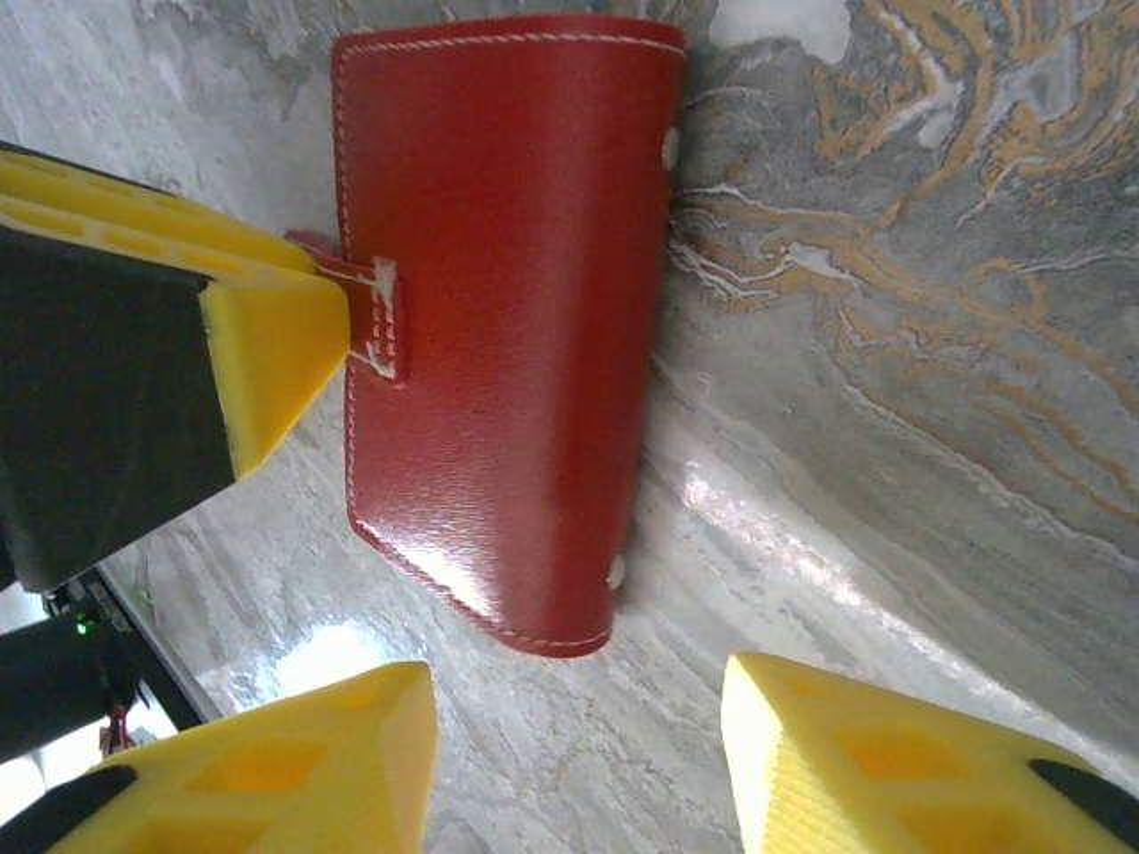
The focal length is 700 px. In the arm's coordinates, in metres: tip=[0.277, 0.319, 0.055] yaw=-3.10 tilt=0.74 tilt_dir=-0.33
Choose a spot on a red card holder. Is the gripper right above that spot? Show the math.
Red card holder: at (508, 143)
Where the gripper would land: (722, 593)
Offset right in the picture ≈ -0.025 m
Offset up in the picture ≈ 0.075 m
Picture right, in the arm's axes = (cos(yaw), sin(yaw)) = (cos(-3.10), sin(-3.10)) = (-0.999, -0.042)
Picture up, in the arm's axes = (-sin(yaw), cos(yaw)) = (0.042, -0.999)
Move = offset right × picture right + offset up × picture up = -0.025 × (-0.999, -0.042) + 0.075 × (0.042, -0.999) = (0.028, -0.074) m
New position = tip + move = (0.277, 0.319) + (0.028, -0.074) = (0.305, 0.245) m
Distance to move = √(0.028² + (-0.074)²) = 0.079 m
Lined up (within 0.02 m)? 0.079 ≥ 0.02, so no
